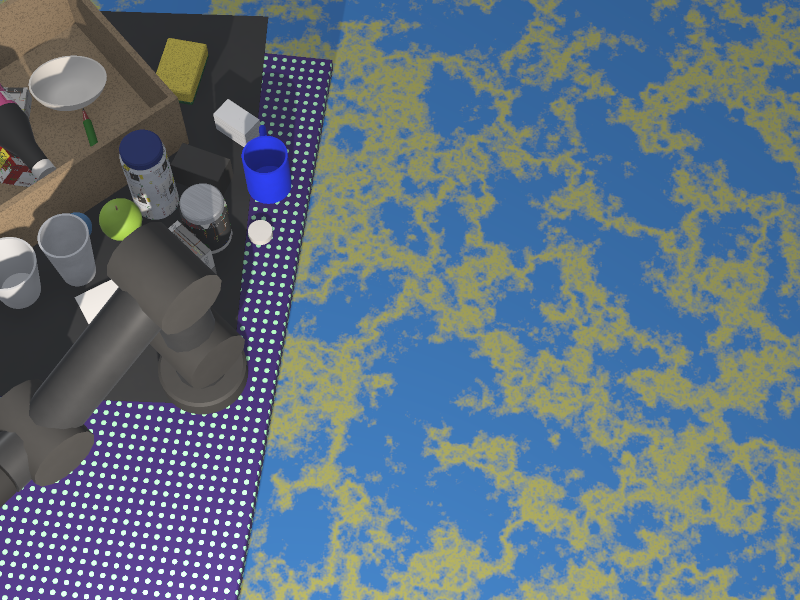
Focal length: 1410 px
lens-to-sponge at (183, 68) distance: 7.0 feet
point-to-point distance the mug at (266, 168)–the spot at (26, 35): 1.4 feet
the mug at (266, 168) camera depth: 6.9 feet
